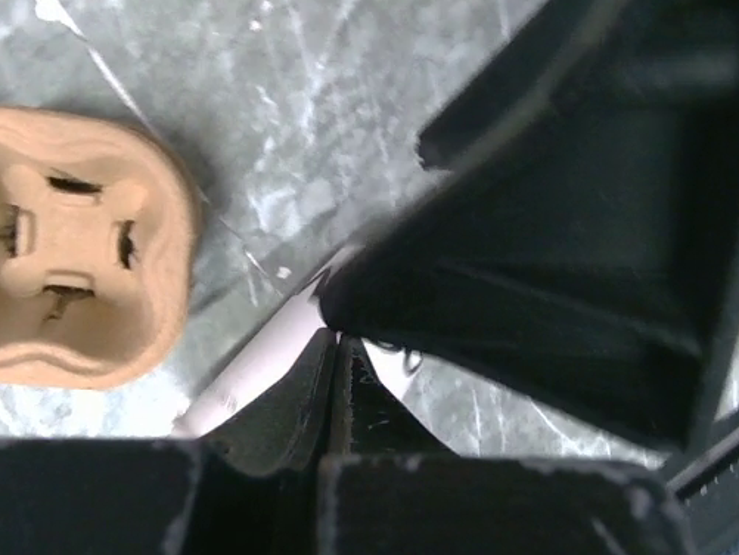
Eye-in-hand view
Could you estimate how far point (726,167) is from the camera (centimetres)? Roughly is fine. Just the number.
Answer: 8
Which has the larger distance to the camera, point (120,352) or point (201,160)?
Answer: point (201,160)
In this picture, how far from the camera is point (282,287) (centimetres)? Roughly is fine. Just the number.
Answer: 30
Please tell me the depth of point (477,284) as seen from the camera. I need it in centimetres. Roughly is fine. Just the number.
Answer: 11
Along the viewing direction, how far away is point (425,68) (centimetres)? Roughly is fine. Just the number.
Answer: 29
